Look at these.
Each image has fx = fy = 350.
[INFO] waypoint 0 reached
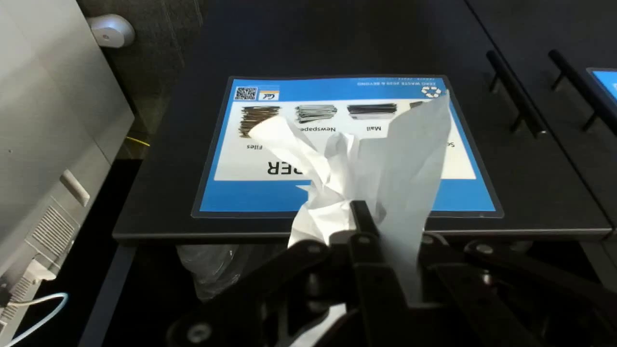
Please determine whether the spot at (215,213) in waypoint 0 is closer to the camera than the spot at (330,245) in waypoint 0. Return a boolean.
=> False
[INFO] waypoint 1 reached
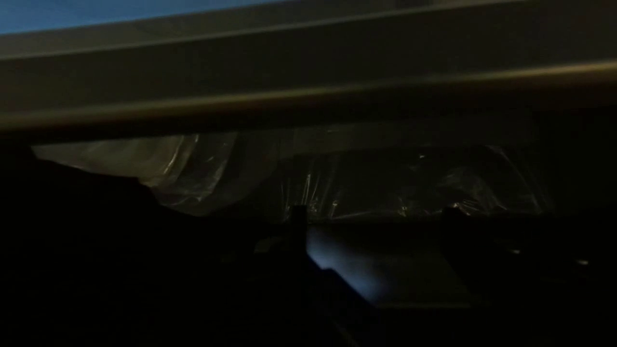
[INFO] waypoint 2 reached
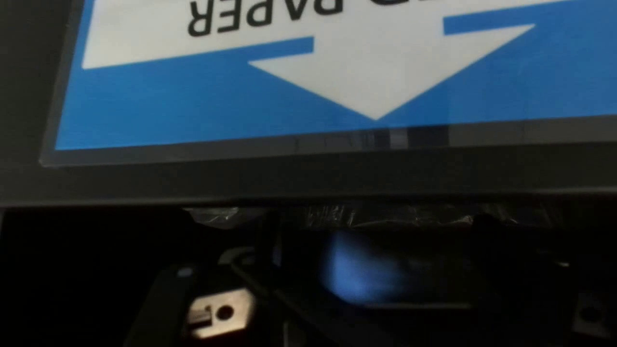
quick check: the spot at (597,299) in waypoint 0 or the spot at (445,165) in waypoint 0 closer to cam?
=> The nearer to the camera, of the spot at (597,299) in waypoint 0 and the spot at (445,165) in waypoint 0, is the spot at (597,299) in waypoint 0.
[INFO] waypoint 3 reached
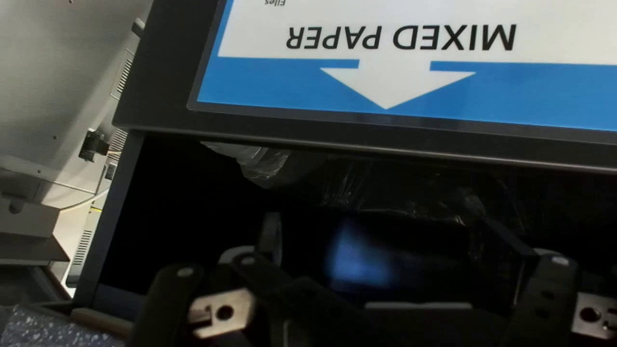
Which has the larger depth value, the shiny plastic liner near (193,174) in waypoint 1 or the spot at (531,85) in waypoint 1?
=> Between the shiny plastic liner near (193,174) in waypoint 1 and the spot at (531,85) in waypoint 1, the greater distance from the camera belongs to the shiny plastic liner near (193,174) in waypoint 1.
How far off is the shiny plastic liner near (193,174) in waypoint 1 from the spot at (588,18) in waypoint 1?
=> The distance separating the spot at (588,18) in waypoint 1 and the shiny plastic liner near (193,174) in waypoint 1 is roughly 23.4 centimetres.
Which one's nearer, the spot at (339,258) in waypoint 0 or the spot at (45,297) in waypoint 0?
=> Checking the spot at (339,258) in waypoint 0 against the spot at (45,297) in waypoint 0, the one with less depth is the spot at (339,258) in waypoint 0.
